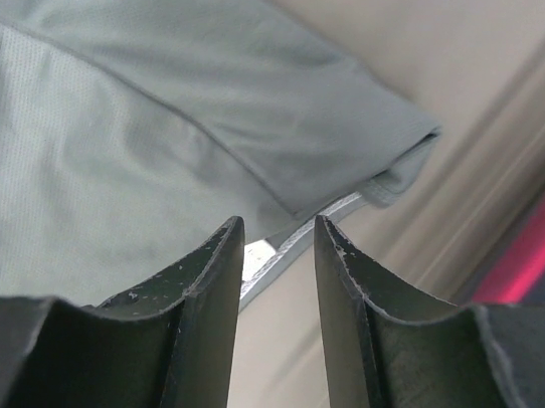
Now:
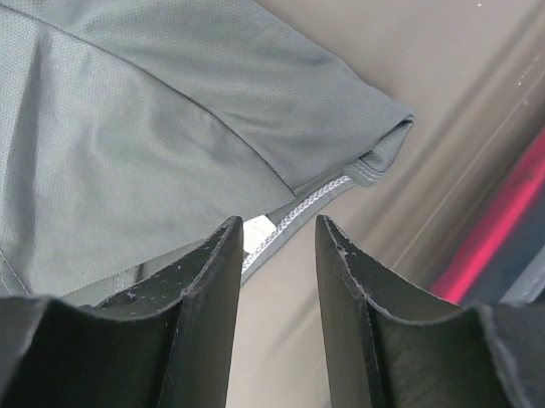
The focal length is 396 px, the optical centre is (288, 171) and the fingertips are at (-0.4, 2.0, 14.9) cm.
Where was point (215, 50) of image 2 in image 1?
[200, 49]
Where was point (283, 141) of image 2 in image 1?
[281, 157]
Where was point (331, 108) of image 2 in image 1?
[340, 118]
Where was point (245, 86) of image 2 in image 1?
[237, 93]
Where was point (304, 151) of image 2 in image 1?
[306, 168]
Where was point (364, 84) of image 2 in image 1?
[381, 90]
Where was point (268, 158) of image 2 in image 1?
[264, 177]
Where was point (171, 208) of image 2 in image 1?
[153, 233]
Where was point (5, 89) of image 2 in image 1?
out of view
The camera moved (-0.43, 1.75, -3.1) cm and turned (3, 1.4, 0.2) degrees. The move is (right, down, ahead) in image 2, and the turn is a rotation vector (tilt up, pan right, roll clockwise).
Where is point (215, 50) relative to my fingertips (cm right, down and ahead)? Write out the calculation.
Same point in image 1: (200, 49)
Lens distortion: small
Corrected for the turn = (200, 49) rotated by (-3, -1.4, -0.2) degrees = (191, 71)
Parallax in x = 191 - 215 = -24 px
Pixels from centre = 191 - 288 = -97 px
Depth = (focal length × move right - pixels from centre × move ahead) / parallax = (396 × (-0.43) - (-97) × (-3.1)) / (-24) = (-170.28 - 300.7) / (-24) = -470.98 / (-24) = 19.6 cm
Right of the camera = (x - centre x) × depth / focal length = (215 - 288) × 19.6 / 396 = -3.6 cm
Down from the camera = (y - centre y) × depth / focal length = (50 - 171) × 19.6 / 396 = -6.0 cm
From the fingertips = (right, down, depth) - fingertips = (-3.6, -6.0, 19.6) - (-0.4, 2.0, 14.9) = (-3.2, -8.0, 4.7) cm
Between the fingers? no
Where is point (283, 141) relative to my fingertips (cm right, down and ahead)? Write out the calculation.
Same point in image 1: (281, 157)
Lens distortion: small
Corrected for the turn = (281, 157) rotated by (-3, -1.4, -0.2) degrees = (271, 178)
Parallax in y = 178 - 141 = 37 px
Pixels from centre = 178 - 171 = 7 px
Depth = (focal length × move down - pixels from centre × move ahead) / parallax = (396 × 1.75 - 7 × (-3.1)) / 37 = (693 - (-21.7)) / 37 = 714.7 / 37 = 19.3 cm
Right of the camera = (x - centre x) × depth / focal length = (283 - 288) × 19.3 / 396 = -0.2 cm
Down from the camera = (y - centre y) × depth / focal length = (141 - 171) × 19.3 / 396 = -1.5 cm
From the fingertips = (right, down, depth) - fingertips = (-0.2, -1.5, 19.3) - (-0.4, 2.0, 14.9) = (0.2, -3.5, 4.4) cm
Between the fingers? no
